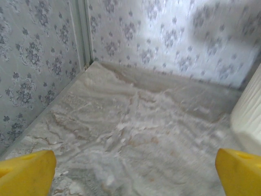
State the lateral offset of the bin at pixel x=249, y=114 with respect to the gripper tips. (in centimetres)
right 20.8 centimetres
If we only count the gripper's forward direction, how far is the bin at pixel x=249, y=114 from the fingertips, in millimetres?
about 178 millimetres
